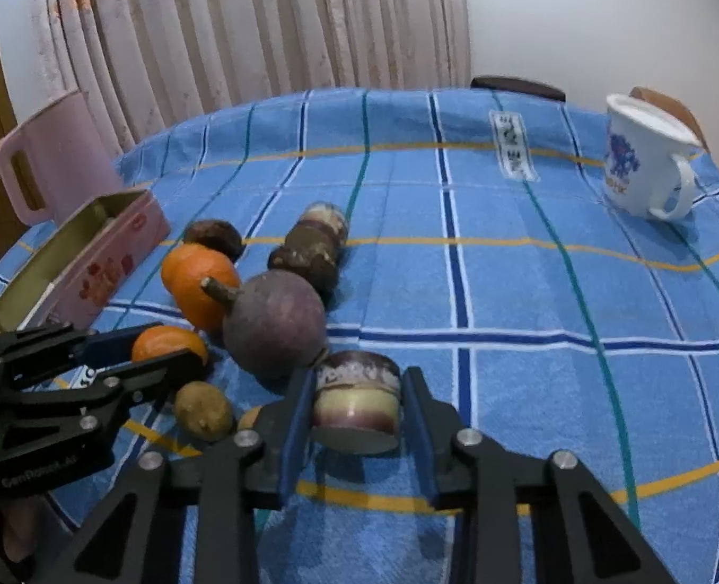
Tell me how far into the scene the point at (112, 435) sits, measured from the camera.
8.1 centimetres
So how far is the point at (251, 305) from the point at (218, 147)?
35.7 centimetres
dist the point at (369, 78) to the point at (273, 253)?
166.3 centimetres
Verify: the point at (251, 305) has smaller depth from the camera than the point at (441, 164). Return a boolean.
true
